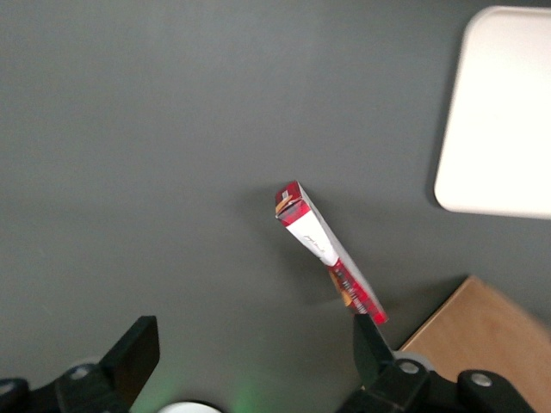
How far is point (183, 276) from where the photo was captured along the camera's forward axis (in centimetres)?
55.3

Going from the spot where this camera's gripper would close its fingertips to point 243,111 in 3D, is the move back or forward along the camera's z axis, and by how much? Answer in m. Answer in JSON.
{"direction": "forward", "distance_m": 0.302}

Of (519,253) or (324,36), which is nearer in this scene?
(324,36)

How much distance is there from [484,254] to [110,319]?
0.635 meters

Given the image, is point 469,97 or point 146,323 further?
point 469,97

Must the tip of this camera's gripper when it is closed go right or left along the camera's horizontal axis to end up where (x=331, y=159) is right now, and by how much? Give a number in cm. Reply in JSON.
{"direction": "right", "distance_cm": 8.9}

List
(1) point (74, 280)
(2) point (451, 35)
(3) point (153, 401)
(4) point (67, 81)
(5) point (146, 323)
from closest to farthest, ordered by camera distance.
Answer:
1. (5) point (146, 323)
2. (2) point (451, 35)
3. (4) point (67, 81)
4. (1) point (74, 280)
5. (3) point (153, 401)

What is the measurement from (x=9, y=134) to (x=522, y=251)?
2.610 feet

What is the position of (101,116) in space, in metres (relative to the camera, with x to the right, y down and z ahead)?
(-0.252, -0.135, 0.474)

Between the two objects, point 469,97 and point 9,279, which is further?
point 9,279

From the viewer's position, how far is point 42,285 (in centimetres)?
56.7

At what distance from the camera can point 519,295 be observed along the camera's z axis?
1.787ft

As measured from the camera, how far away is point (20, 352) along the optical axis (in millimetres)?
614

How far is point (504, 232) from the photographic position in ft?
1.676

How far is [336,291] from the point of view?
1.813ft

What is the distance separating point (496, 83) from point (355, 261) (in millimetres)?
315

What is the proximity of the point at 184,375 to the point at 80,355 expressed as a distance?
7.68 inches

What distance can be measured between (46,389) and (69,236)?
0.506 metres

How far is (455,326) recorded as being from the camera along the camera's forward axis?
504mm

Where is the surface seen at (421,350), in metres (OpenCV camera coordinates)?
(0.231, 0.225, 0.535)

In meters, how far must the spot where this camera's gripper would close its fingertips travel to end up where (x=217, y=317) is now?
0.444

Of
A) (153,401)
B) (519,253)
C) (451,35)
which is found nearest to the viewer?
(451,35)

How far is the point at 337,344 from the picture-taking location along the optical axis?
587 millimetres

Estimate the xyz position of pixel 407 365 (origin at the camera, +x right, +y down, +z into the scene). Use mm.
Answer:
(40, 48, 103)

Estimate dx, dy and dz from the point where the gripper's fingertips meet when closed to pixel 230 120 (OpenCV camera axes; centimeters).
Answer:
(-5.5, -18.1, 30.7)

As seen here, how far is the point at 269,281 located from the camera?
0.551 metres

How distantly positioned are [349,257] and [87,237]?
423 mm
